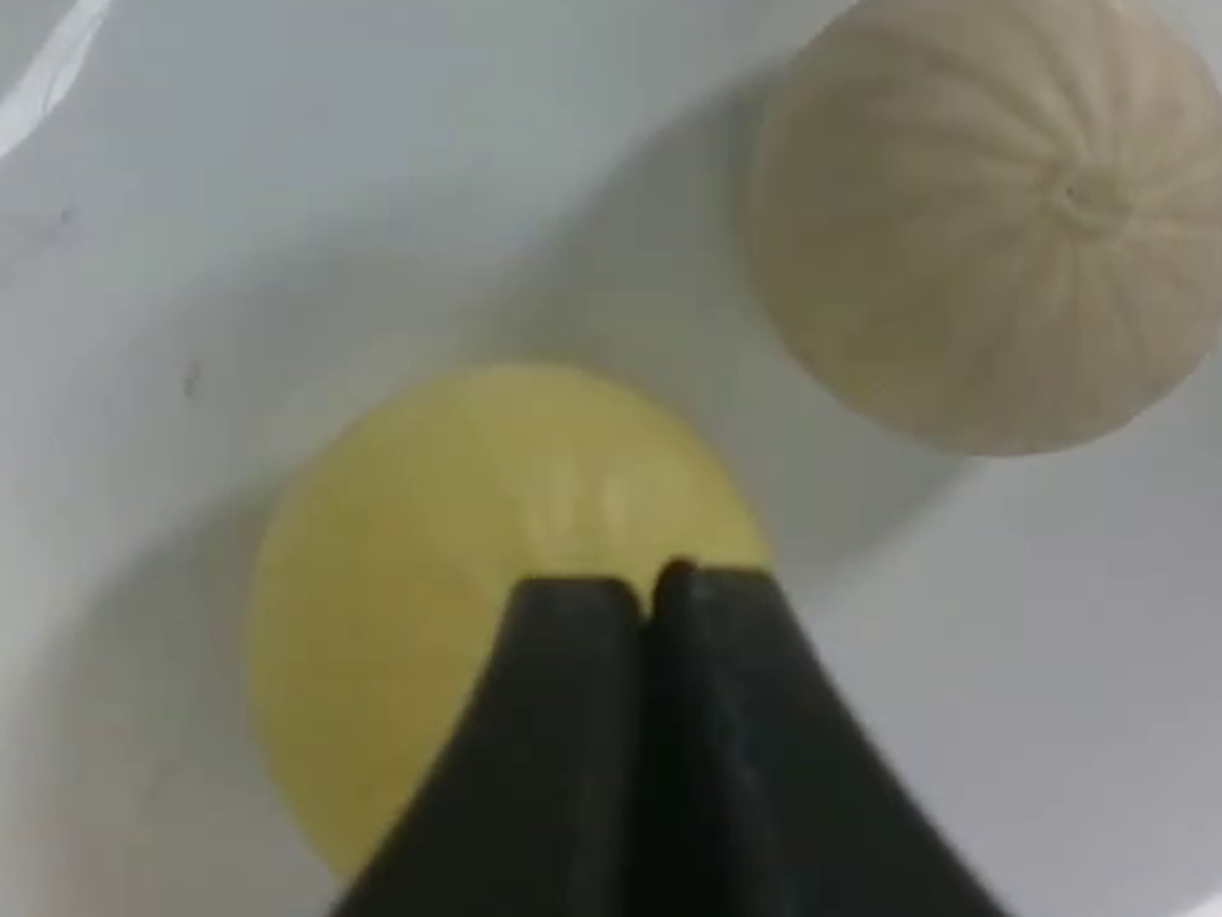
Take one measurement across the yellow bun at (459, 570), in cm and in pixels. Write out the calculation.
True size ≈ 5.0 cm
Edges: (255, 724), (671, 412)
Size in the image = √((671 - 255)² + (724 - 412)²) = 520 px
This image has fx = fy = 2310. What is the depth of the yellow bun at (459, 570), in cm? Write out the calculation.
Depth = focal length · true size / size in the image = 2310 · 5.0 / 520 = 22.2 cm
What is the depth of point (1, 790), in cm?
23.0
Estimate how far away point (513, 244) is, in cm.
25.0
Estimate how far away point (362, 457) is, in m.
0.222
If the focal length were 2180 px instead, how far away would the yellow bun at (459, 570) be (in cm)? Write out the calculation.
Depth = focal length · true size / size in the image = 2180 · 5.0 / 520 = 21.0 cm
